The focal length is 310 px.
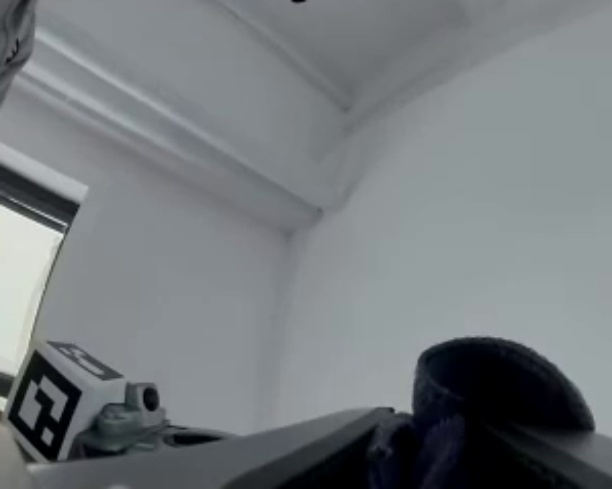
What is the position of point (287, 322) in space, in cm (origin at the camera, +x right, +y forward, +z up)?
(-10.4, 161.9, -39.3)

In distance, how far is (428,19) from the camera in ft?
5.685

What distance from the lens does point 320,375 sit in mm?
1241

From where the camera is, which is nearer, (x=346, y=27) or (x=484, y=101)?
(x=484, y=101)

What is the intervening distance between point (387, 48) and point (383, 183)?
134.2 centimetres

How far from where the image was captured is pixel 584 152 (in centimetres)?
59.9

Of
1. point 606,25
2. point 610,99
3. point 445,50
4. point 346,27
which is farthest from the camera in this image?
point 346,27

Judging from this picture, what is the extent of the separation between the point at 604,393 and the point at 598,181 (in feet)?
1.781

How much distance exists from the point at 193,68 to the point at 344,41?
1.057 meters

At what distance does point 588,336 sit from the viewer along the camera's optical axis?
459mm

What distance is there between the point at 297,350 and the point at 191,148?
1.020 m

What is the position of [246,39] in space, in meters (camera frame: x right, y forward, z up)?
(-0.490, 2.054, 1.383)

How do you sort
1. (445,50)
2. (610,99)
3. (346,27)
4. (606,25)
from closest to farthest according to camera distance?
1. (610,99)
2. (606,25)
3. (445,50)
4. (346,27)

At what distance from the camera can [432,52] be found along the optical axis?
5.178ft

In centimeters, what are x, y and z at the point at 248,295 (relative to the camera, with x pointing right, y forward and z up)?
(-31.1, 173.1, -26.8)

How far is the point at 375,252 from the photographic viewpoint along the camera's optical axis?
3.976 ft

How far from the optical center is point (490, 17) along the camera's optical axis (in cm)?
128.2

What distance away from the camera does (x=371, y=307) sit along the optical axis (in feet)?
3.665

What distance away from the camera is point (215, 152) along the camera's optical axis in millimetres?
1460

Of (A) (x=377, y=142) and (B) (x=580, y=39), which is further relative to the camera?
(A) (x=377, y=142)

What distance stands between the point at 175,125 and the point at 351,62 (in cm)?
152.9

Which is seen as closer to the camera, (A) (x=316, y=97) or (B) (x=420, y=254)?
(B) (x=420, y=254)

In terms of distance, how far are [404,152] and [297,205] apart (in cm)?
64.8
